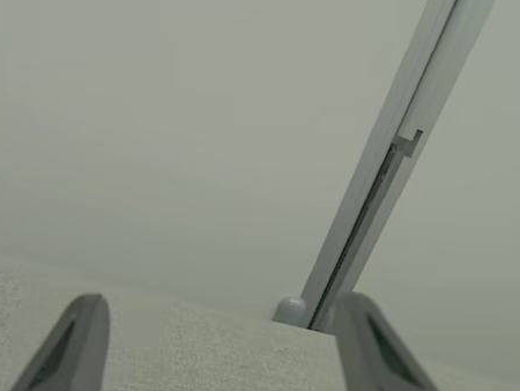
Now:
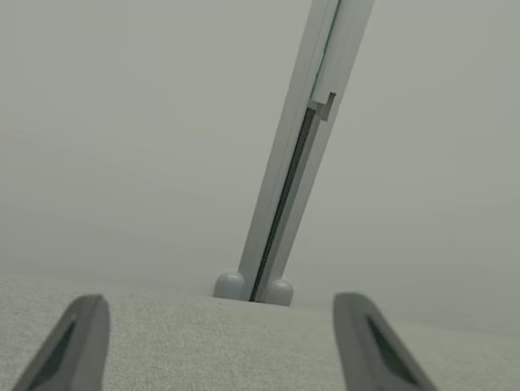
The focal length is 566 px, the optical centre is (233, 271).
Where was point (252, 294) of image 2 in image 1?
[311, 321]
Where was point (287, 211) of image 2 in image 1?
[358, 243]
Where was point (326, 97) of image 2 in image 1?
[412, 134]
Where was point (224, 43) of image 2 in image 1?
[318, 71]
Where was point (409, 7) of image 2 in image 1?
[508, 53]
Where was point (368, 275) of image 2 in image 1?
[432, 317]
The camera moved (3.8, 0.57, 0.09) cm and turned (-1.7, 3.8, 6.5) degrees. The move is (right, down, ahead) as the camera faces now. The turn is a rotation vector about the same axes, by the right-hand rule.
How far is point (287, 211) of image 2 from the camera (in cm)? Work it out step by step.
Match in image 1: (358, 243)
Lens distortion: small
Without the rotation = (358, 243) rotated by (1.7, -3.8, -6.5) degrees = (315, 215)
Parallax in x = 315 − 287 = 28 px
Pixels from centre = 315 − 233 = 82 px
Depth = (focal length × move right − pixels from centre × move ahead) ÷ parallax = (566 × 3.8 − 82 × 0.09) ÷ 28 = (2150.8 − 7.38) ÷ 28 = 2143.42 ÷ 28 = 76.6 cm
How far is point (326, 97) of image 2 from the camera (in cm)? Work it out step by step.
Match in image 1: (412, 134)
Lens distortion: small
Without the rotation = (412, 134) rotated by (1.7, -3.8, -6.5) degrees = (356, 102)
Parallax in x = 356 − 326 = 30 px
Pixels from centre = 356 − 233 = 123 px
Depth = (focal length × move right − pixels from centre × move ahead) ÷ parallax = (566 × 3.8 − 123 × 0.09) ÷ 30 = (2150.8 − 11.07) ÷ 30 = 2139.73 ÷ 30 = 71.3 cm
